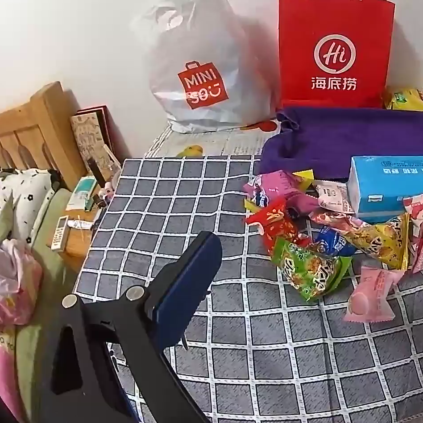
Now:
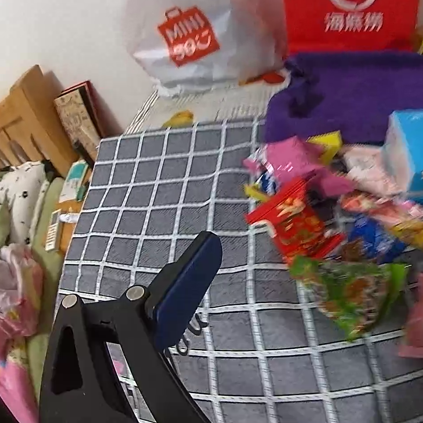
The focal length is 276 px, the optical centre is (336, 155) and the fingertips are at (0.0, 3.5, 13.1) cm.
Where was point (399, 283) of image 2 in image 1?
[345, 268]
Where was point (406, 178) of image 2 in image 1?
[357, 202]
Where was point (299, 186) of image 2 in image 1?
[282, 202]
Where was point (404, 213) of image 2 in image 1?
[356, 226]
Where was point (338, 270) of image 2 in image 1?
[303, 250]
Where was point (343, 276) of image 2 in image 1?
[306, 254]
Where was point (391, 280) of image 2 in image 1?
[339, 265]
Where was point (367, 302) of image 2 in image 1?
[320, 274]
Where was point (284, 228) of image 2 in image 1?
[270, 228]
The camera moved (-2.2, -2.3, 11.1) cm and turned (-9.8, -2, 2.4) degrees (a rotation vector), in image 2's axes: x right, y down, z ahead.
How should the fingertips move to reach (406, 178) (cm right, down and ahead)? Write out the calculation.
Same point in image 1: (357, 202)
Lens distortion: small
Without the rotation = (357, 202) rotated by (9.8, 2, -2.4) degrees = (367, 153)
Parallax in x = 367 - 406 = -39 px
Pixels from centre = 367 - 336 = 31 px
Depth = (focal length * move right - pixels from centre * move ahead) / parallax = (276 * (-2.2) - 31 * 11.1) / (-39) = (-607.2 - 344.1) / (-39) = -951.3 / (-39) = 24.4 cm
Right of the camera: about 6.4 cm
Down from the camera: about 2.1 cm
From the fingertips = (right, down, depth) - fingertips = (6.4, 2.1, 24.4) - (0.0, 3.5, 13.1) = (6.4, -1.4, 11.3) cm
Would the fingertips close on that exact spot? no
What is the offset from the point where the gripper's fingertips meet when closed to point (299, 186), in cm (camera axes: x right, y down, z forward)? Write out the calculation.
Same point in image 1: (282, 202)
Lens distortion: small
Without the rotation = (282, 202) rotated by (9.8, 2, -2.4) degrees = (294, 156)
Parallax in y = 156 - 186 = -30 px
Pixels from centre = 156 - 155 = 1 px
Depth = (focal length * move down - pixels from centre * move ahead) / parallax = (276 * (-2.3) - 1 * 11.1) / (-30) = (-634.8 - 11.1) / (-30) = -645.9 / (-30) = 21.5 cm
Right of the camera = (x - centre x) * depth / focal length = (299 - 336) * 21.5 / 276 = -2.9 cm
Down from the camera = (y - centre y) * depth / focal length = (186 - 155) * 21.5 / 276 = 2.4 cm
From the fingertips = (right, down, depth) - fingertips = (-2.9, 2.4, 21.5) - (0.0, 3.5, 13.1) = (-2.9, -1.1, 8.4) cm
Would the fingertips close on that exact spot? no
